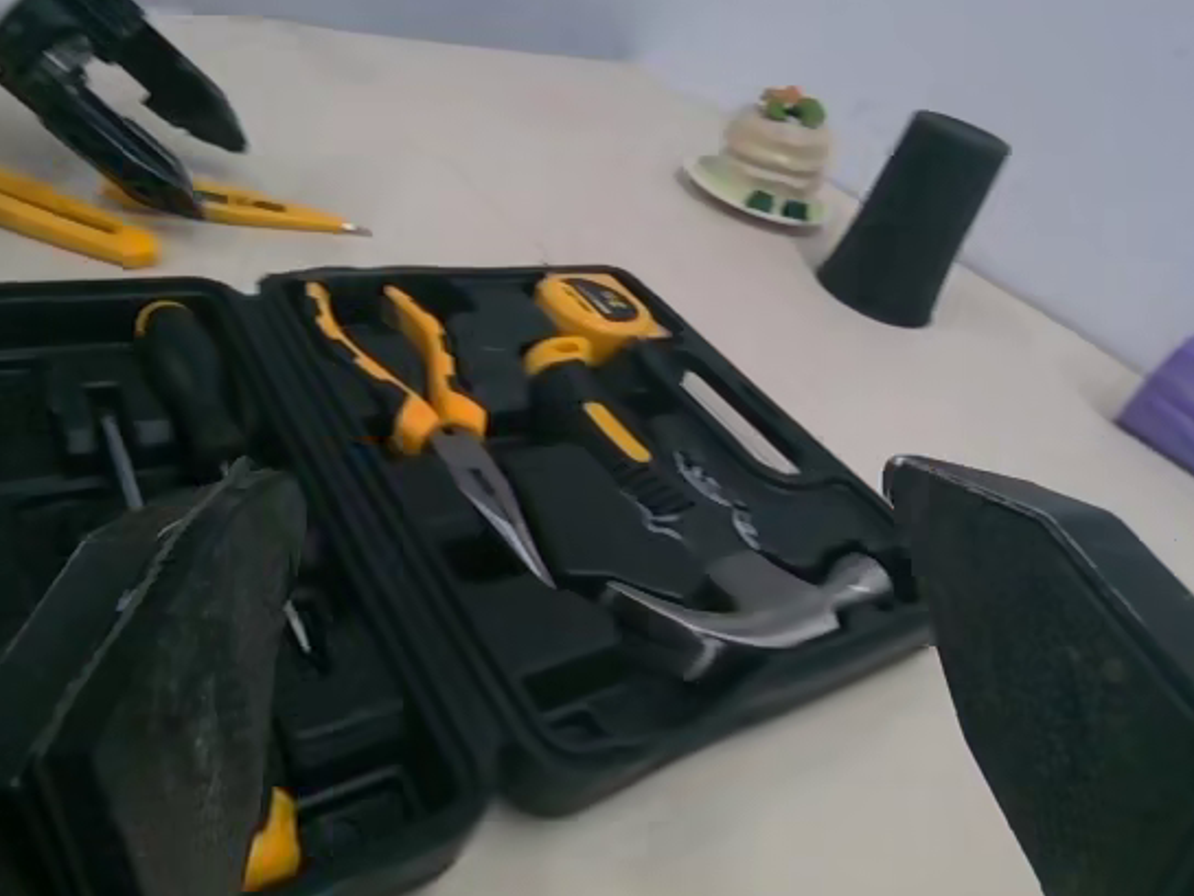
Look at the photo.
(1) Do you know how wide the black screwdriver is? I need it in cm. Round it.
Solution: roughly 2 cm
